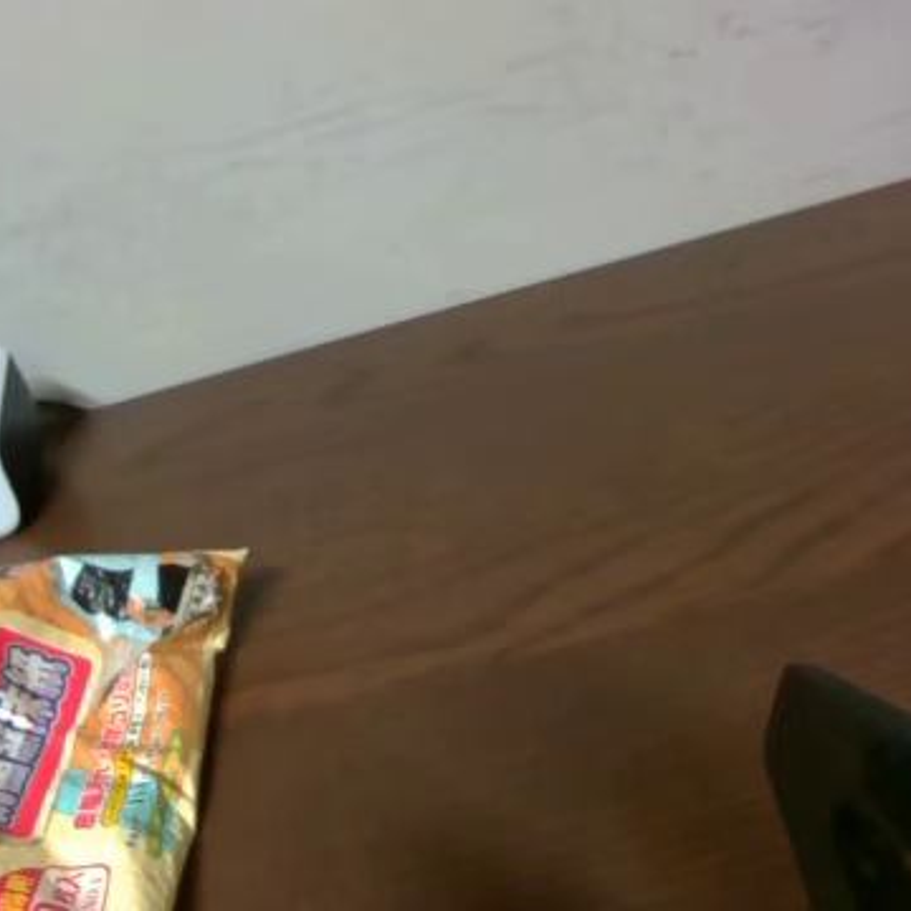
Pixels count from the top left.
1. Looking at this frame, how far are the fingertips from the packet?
24.5 centimeters
